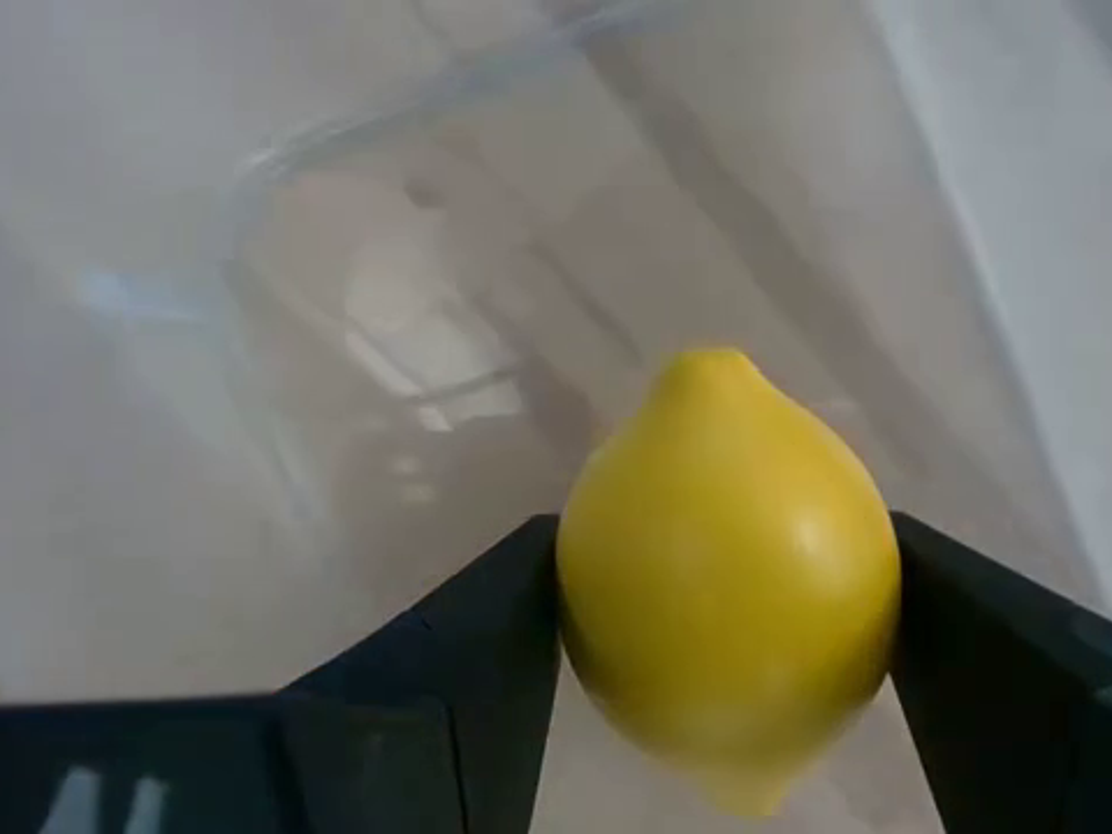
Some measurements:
Prompt: With columns numbered from the left edge, is the column shift that would bring the yellow lemon to the centre positive or negative?
Response: negative

Prompt: If you listed the objects in the order a Hebrew reader scans a line, which comes first, the yellow lemon or the tupperware?
Response: the yellow lemon

Prompt: If pixels are streamed from the bottom row upward, does the yellow lemon arrive after the tupperware?
Response: no

Prompt: In a 1x2 grid whose cells are indexed by decreasing x, which cell contains the tupperware, column 0 or column 1?
Response: column 1

